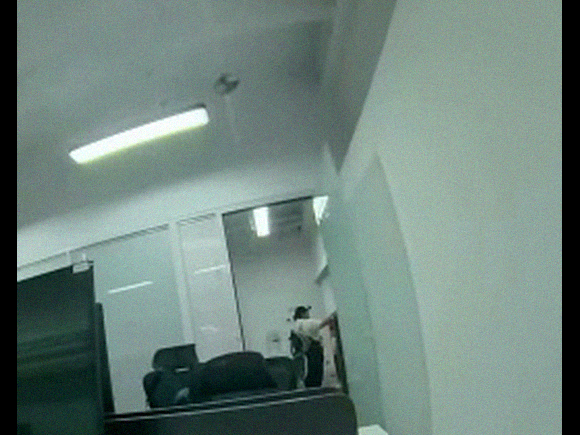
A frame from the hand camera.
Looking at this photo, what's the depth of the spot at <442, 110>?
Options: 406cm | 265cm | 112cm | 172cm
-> 172cm
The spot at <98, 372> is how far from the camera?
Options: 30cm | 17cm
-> 30cm
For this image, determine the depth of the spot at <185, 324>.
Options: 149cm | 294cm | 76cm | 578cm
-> 294cm
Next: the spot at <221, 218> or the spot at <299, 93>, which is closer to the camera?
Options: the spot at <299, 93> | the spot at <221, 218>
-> the spot at <221, 218>
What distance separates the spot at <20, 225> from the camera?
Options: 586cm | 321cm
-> 321cm
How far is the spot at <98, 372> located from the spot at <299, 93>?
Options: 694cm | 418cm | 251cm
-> 418cm
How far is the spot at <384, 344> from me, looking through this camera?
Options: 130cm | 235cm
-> 235cm
